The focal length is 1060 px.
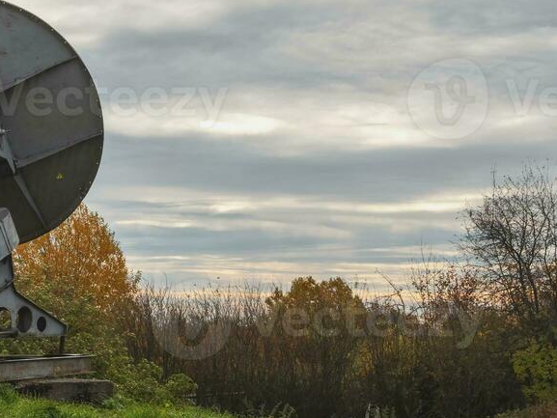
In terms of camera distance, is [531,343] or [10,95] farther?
[531,343]

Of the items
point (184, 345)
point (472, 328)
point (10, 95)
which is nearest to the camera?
point (10, 95)

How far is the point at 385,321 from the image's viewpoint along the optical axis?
2489 cm

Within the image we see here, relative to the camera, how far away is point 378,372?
78.1 feet

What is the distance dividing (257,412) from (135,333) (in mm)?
2912

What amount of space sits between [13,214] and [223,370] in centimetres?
916

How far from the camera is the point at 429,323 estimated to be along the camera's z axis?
25553mm

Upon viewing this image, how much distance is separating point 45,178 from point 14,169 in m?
0.45

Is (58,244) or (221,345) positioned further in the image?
(58,244)

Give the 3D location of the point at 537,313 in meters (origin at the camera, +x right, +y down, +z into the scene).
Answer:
(6.11, 2.45, 26.21)

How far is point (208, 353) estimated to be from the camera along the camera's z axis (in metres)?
21.4

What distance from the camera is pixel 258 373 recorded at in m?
21.6

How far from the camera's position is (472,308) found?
26266 mm

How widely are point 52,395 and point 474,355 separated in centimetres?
1425

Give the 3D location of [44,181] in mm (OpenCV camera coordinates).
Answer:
(-2873, -338, 12877)

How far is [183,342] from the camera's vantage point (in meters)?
21.4

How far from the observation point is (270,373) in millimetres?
21745

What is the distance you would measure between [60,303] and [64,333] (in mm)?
3827

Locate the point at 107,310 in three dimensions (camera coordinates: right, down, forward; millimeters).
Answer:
(-3210, 1901, 19891)

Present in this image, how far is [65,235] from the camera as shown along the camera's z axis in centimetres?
2992

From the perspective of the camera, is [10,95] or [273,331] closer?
[10,95]

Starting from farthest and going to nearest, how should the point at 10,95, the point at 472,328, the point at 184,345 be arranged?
1. the point at 472,328
2. the point at 184,345
3. the point at 10,95

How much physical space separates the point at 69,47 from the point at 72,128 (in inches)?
39.2
